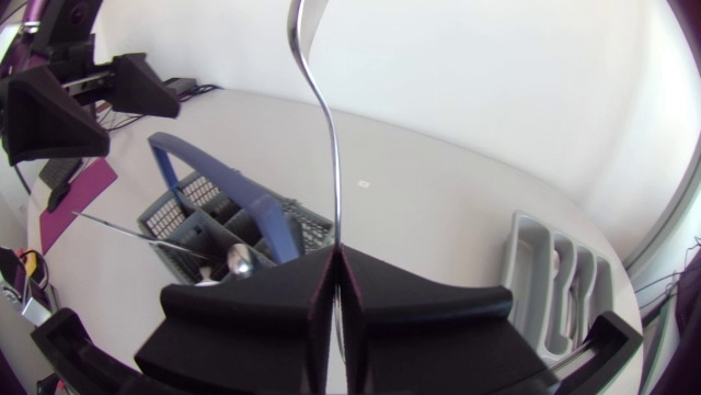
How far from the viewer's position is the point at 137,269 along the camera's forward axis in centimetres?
30.5

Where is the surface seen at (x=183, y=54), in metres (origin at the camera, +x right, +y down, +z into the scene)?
(-0.755, -0.628, 0.902)

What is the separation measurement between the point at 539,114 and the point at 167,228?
0.80 m

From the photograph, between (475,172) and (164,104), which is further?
(475,172)

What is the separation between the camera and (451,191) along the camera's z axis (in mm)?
479

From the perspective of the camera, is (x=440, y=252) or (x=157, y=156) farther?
(x=440, y=252)

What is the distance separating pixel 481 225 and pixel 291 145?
0.45m

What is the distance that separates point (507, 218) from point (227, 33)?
104.0 centimetres

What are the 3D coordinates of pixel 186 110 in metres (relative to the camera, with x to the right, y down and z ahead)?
(-0.564, -0.274, 0.759)

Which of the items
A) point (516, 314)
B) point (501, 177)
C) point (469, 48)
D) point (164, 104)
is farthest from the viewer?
point (501, 177)

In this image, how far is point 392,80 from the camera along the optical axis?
0.61 m

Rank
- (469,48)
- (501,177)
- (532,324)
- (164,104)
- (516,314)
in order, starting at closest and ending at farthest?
(164,104), (532,324), (516,314), (469,48), (501,177)

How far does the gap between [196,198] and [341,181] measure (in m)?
0.27

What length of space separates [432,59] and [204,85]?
89.7 centimetres

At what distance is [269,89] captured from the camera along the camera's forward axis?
814 millimetres

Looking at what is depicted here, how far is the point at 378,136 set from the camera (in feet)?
2.05

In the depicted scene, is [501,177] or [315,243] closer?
[315,243]

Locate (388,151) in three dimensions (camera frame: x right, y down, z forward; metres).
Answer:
(0.112, -0.077, 0.573)

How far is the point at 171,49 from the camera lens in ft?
3.02

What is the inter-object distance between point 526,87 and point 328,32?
0.54m

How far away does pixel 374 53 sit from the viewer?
1.919 ft

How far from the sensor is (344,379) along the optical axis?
0.747 ft

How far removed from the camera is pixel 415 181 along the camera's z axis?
0.50 m
